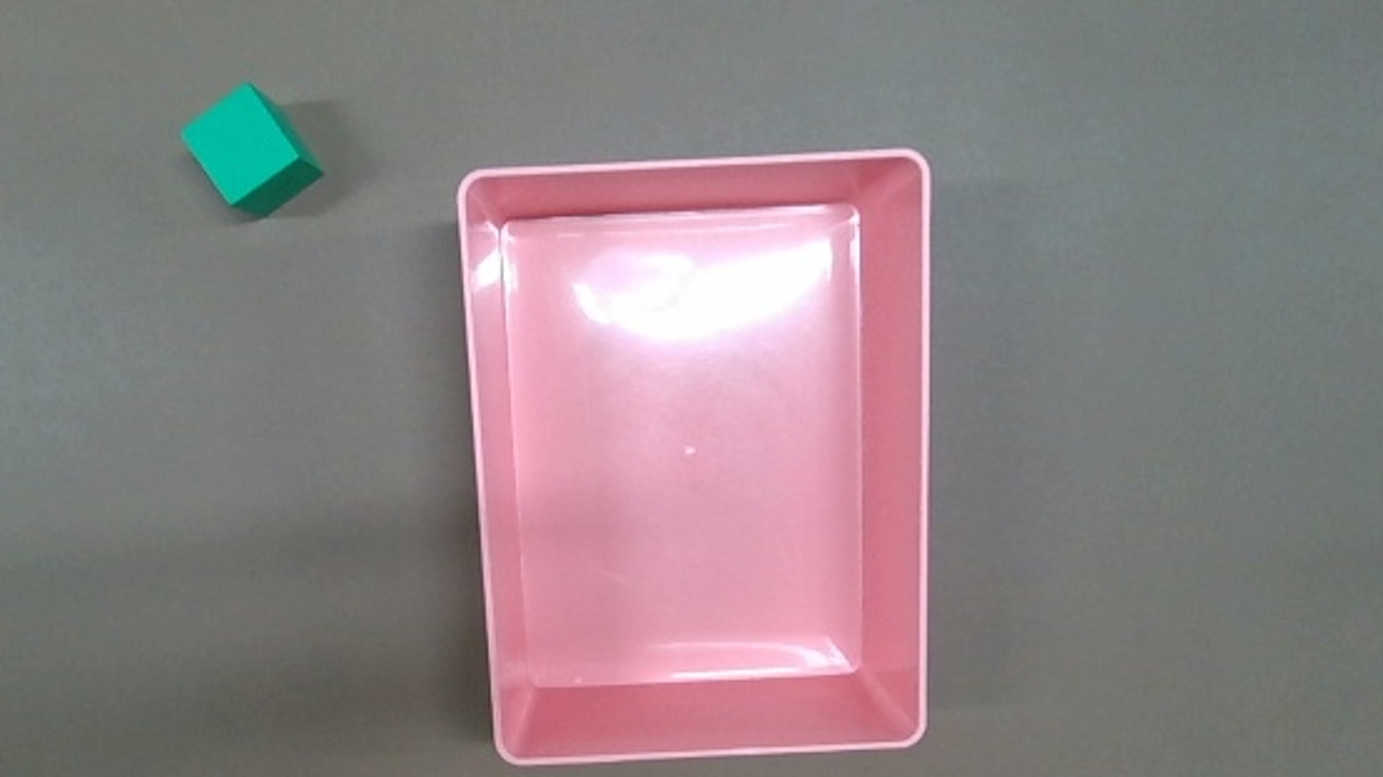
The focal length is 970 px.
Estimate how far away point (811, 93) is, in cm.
57.6
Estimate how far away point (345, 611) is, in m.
0.630
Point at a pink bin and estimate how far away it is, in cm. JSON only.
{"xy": [885, 449], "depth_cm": 57.3}
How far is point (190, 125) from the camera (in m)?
0.532
